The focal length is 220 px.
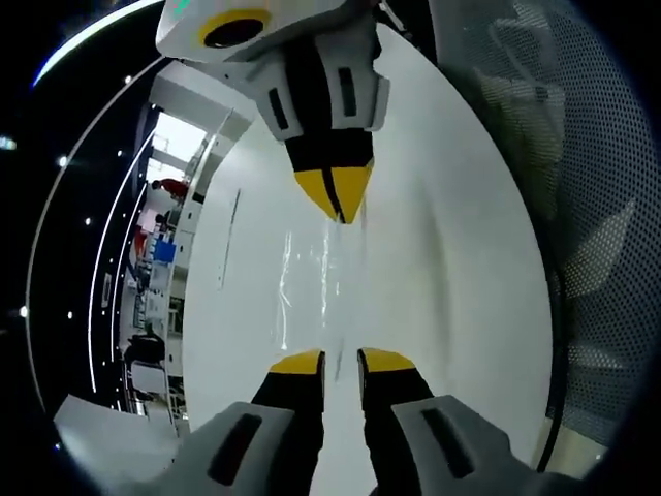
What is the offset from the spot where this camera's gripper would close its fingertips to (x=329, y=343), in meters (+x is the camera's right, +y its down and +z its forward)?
(-0.004, 0.054, 0.103)

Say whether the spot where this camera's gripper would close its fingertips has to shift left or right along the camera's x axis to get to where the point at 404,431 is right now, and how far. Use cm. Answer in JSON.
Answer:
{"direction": "right", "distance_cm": 2.1}

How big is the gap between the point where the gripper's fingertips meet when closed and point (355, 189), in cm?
8.7

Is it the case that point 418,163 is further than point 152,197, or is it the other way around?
point 152,197

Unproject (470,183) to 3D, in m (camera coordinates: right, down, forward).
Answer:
(0.122, -0.060, 0.165)

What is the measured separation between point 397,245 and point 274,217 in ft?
0.839

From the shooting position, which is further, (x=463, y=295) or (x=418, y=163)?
(x=418, y=163)

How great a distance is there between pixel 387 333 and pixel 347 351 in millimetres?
51

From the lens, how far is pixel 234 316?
404 mm

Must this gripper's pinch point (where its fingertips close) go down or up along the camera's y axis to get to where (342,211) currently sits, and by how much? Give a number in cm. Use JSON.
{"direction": "up", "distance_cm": 7.6}

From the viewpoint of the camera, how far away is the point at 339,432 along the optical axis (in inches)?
7.08

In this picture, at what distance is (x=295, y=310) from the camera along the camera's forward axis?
279 mm

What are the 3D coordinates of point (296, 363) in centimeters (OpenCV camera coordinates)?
(-1.7, 5.0, 8.6)

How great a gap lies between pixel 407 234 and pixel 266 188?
355mm

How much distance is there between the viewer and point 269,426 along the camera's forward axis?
46 millimetres

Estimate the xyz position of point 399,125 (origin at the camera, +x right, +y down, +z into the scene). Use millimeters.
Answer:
(81, -159, 241)

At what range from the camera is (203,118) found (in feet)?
11.468

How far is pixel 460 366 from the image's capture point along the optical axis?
5.24 inches

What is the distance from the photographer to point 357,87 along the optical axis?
84 mm

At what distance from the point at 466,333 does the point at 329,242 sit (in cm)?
18.5

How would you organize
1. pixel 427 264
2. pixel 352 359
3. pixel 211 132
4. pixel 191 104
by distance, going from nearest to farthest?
pixel 427 264 < pixel 352 359 < pixel 191 104 < pixel 211 132

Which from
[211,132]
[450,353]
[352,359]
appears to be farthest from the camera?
[211,132]

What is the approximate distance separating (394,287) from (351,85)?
166mm

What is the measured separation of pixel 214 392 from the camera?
0.426 meters

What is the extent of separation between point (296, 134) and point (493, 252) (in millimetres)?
165

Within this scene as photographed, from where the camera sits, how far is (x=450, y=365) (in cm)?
13.9
